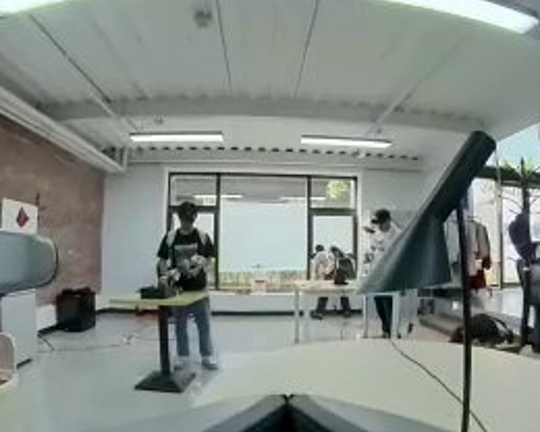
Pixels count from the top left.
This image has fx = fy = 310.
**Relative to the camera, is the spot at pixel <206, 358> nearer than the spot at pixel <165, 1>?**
No.

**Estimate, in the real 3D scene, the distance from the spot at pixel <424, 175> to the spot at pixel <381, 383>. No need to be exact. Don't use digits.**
Three hundred sixty centimetres.

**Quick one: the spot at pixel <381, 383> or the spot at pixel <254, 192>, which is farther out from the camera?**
The spot at pixel <254, 192>.

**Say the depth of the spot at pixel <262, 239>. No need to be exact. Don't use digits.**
Three hundred fifty-three centimetres.

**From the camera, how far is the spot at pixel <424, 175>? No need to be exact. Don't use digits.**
Three hundred sixty centimetres.

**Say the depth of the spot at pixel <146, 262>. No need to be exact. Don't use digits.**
Three hundred fifty-five centimetres.

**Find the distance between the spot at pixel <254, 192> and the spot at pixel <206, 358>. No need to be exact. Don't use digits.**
Two hundred four centimetres.

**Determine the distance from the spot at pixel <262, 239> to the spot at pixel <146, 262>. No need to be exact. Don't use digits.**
One hundred forty centimetres.

